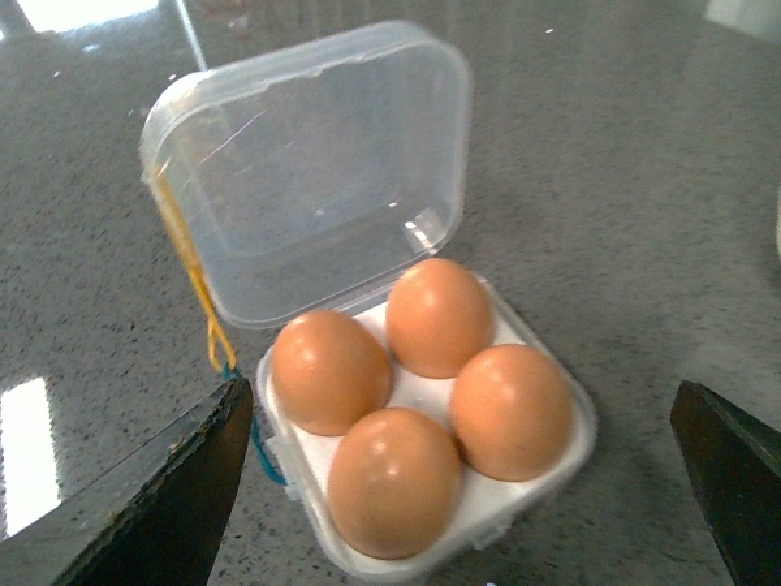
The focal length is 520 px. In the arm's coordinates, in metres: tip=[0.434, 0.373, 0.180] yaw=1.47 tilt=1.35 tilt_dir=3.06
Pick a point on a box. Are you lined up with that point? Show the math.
Box: at (574, 443)
Where the gripper would land if lowered straight down: (453, 552)
Offset right in the picture: about 0.043 m
Offset up in the picture: about 0.032 m
Picture right, in the arm's axes = (cos(yaw), sin(yaw)) = (cos(1.47), sin(1.47)) = (0.101, 0.995)
Picture up, in the arm's axes = (-sin(yaw), cos(yaw)) = (-0.995, 0.101)
Move = offset right * picture right + offset up * picture up = 0.043 * (0.101, 0.995) + 0.032 * (-0.995, 0.101) = (-0.027, 0.046) m
Goal = tip + move = (0.434, 0.373) + (-0.027, 0.046) = (0.407, 0.419) m
Distance to move = sqrt((-0.027)^2 + 0.046^2) = 0.053 m
Lined up (within 0.02 m)? 0.053 >= 0.02, so no
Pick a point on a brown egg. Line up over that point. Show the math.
Brown egg: at (392, 479)
Where the gripper would land if lowered straight down: (453, 552)
Offset right in the picture: about -0.017 m
Offset up in the picture: about 0.010 m
Picture right, in the arm's axes = (cos(yaw), sin(yaw)) = (cos(1.47), sin(1.47)) = (0.101, 0.995)
Picture up, in the arm's axes = (-sin(yaw), cos(yaw)) = (-0.995, 0.101)
Move = offset right * picture right + offset up * picture up = -0.017 * (0.101, 0.995) + 0.010 * (-0.995, 0.101) = (-0.012, -0.016) m
Goal = tip + move = (0.434, 0.373) + (-0.012, -0.016) = (0.422, 0.357) m
Distance to move = sqrt((-0.012)^2 + (-0.016)^2) = 0.02000 m
Lined up already (within 0.02 m)? 0.02000 >= 0.02, so no
